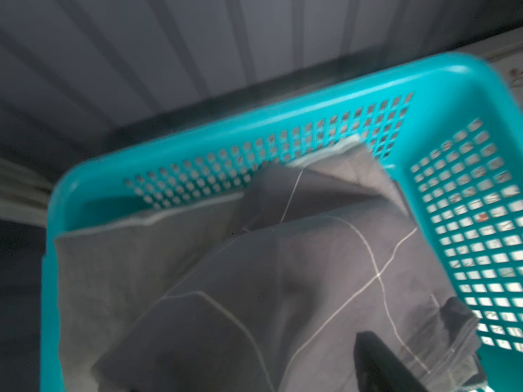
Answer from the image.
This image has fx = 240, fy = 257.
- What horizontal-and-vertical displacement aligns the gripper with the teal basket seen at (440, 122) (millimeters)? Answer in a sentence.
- You point straight at the teal basket seen at (440, 122) after moving 145 millimetres right and 59 millimetres up.
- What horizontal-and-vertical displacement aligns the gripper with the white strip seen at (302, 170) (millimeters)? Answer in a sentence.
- You point straight at the white strip seen at (302, 170) after moving 23 millimetres right and 28 millimetres up.
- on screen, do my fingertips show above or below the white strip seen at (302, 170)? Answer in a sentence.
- The fingertips appear below the white strip seen at (302, 170) in the image.
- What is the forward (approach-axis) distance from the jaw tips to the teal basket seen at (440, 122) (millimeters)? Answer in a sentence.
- To be level with the teal basket seen at (440, 122), the gripper must still advance 153 millimetres.
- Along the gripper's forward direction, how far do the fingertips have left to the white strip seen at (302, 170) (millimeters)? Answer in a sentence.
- Measured along the approach axis, the fingertips are short of the white strip seen at (302, 170) by 123 millimetres.
